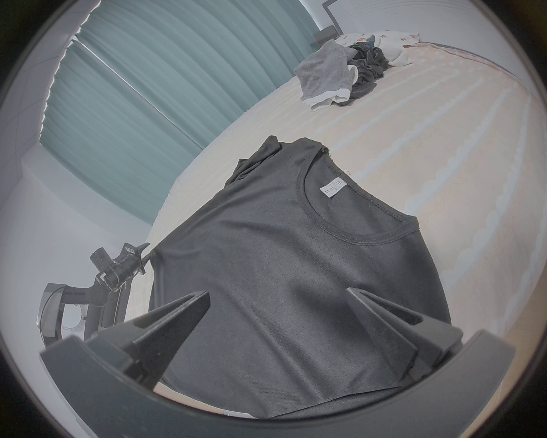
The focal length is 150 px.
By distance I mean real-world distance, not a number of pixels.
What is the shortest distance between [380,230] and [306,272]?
87mm

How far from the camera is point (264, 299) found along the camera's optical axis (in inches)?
6.36

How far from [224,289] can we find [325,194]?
0.199m

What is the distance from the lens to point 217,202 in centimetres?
34.4

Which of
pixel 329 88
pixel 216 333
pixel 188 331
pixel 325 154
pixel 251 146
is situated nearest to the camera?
pixel 188 331

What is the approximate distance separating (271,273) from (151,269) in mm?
602

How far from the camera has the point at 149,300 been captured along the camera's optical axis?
0.359 m

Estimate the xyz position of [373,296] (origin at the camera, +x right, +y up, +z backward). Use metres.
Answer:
(0.060, -0.046, -0.071)

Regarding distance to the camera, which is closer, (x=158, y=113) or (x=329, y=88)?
(x=329, y=88)

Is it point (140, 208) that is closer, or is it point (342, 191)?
point (342, 191)

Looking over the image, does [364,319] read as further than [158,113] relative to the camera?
No

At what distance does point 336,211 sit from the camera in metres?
0.169

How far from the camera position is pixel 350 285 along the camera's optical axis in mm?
119

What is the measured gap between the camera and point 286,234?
0.191 meters

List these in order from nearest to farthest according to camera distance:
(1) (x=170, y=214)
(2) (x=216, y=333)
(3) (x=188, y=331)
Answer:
(3) (x=188, y=331)
(2) (x=216, y=333)
(1) (x=170, y=214)

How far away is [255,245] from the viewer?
0.212 m

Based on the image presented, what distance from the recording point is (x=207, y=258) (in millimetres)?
264

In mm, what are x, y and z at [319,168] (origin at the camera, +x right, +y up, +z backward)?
(71, 76, -215)

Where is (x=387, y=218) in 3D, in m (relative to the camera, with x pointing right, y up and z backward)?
(0.117, 0.001, -0.128)

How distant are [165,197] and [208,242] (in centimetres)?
209.4

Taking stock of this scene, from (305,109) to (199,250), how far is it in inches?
18.67

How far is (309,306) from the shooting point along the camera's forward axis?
0.428 feet

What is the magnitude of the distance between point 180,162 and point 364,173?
189.8 cm
